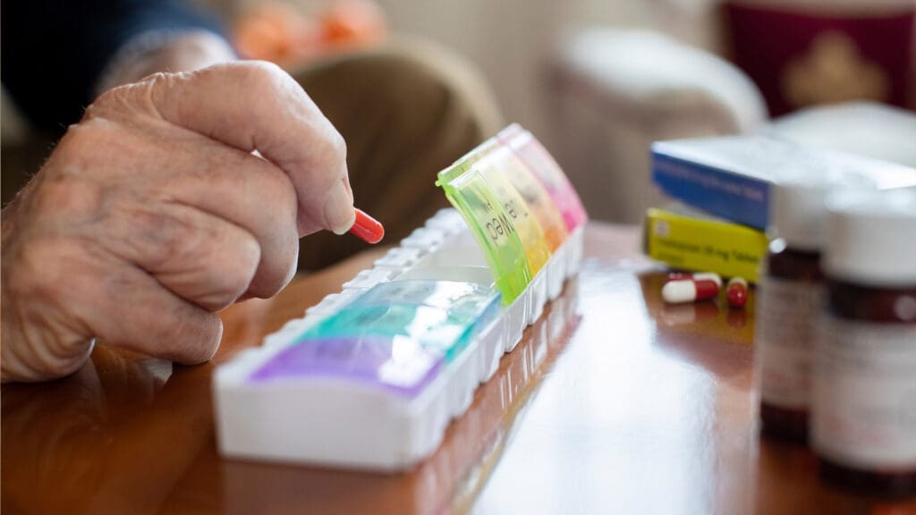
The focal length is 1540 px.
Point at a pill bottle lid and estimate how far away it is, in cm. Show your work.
Pixel: (807, 206)
Edges: (770, 236), (850, 173)
Apparent span = √((850 - 770)² + (236 - 173)²) = 102 px
Actual span ≈ 3.1 cm
Depth = focal length · actual span / apparent span = 1540 · 3.1 / 102 = 46.8 cm
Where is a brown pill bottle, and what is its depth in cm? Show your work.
Pixel: (789, 308)
Edges: (779, 437), (798, 182)
Apparent span = √((798 - 779)² + (437 - 182)²) = 256 px
Actual span ≈ 7.9 cm
Depth = focal length · actual span / apparent span = 1540 · 7.9 / 256 = 47.5 cm
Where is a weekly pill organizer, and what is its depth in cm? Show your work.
Pixel: (411, 323)
Edges: (241, 457), (568, 182)
Apparent span = √((568 - 241)² + (457 - 182)²) = 427 px
Actual span ≈ 14.1 cm
Depth = focal length · actual span / apparent span = 1540 · 14.1 / 427 = 50.9 cm
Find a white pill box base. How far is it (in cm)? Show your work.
Pixel: (365, 407)
Edges: (230, 456), (581, 242)
Apparent span = √((581 - 230)² + (456 - 242)²) = 411 px
Actual span ≈ 12.6 cm
Depth = focal length · actual span / apparent span = 1540 · 12.6 / 411 = 47.2 cm
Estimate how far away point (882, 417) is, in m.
0.438
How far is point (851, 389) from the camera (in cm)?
44.0
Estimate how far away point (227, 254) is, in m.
0.524
